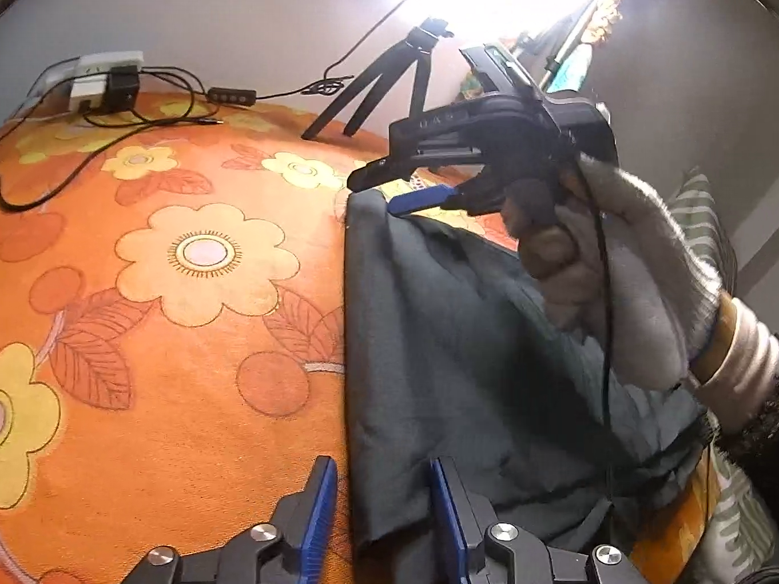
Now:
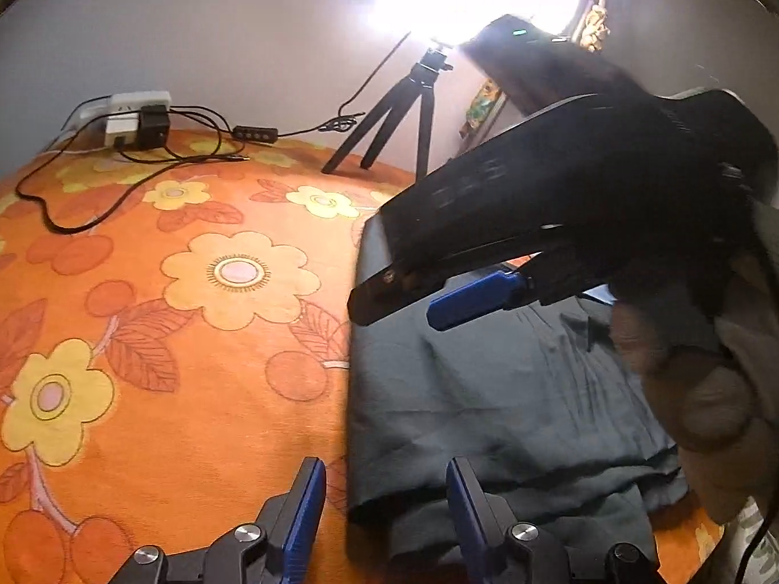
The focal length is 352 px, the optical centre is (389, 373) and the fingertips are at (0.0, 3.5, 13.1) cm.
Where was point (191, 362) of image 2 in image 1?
[149, 370]
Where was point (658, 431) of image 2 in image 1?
[651, 433]
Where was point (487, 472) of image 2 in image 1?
[489, 493]
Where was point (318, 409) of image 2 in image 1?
[301, 425]
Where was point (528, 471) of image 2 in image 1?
[529, 488]
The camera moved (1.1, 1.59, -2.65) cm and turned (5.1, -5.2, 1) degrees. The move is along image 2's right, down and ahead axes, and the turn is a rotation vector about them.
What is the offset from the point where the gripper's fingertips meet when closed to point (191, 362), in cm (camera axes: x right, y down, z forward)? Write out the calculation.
In image 1: (149, 370)
Lens distortion: large, but it has little effect on this depth
With the camera's turn undone = (149, 370) rotated by (-5.1, 5.2, -1) degrees = (193, 404)
Disparity in y = 404 - 362 = 42 px
Pixels from centre = 404 - 373 = 31 px
Depth = (focal length * move down - pixels from centre * move ahead) / disparity = (352 * 1.59 - 31 * (-2.65)) / 42 = (559.68 - (-82.15)) / 42 = 641.83 / 42 = 15.3 cm
Right of the camera: about -9.6 cm
Down from the camera: about -0.5 cm
From the fingertips = (right, down, depth) - fingertips = (-9.6, -0.5, 15.3) - (0.0, 3.5, 13.1) = (-9.6, -4.0, 2.2) cm
Would closing now pinch that exact spot? no
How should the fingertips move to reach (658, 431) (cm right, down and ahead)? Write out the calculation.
In image 1: (651, 433)
Lens distortion: large, but it has little effect on this depth
With the camera's turn undone = (651, 433) rotated by (-5.1, 5.2, -1) degrees = (712, 467)
Disparity in x = 712 - 658 = 54 px
Pixels from centre = 712 - 389 = 323 px
Depth = (focal length * move right - pixels from centre * move ahead) / disparity = (352 * 1.1 - 323 * (-2.65)) / 54 = (387.2 - (-855.95)) / 54 = 1243.15 / 54 = 23.0 cm
Right of the camera: about 22.7 cm
Down from the camera: about 4.9 cm
From the fingertips = (right, down, depth) - fingertips = (22.7, 4.9, 23.0) - (0.0, 3.5, 13.1) = (22.7, 1.4, 9.9) cm
Would closing now pinch that exact spot? no
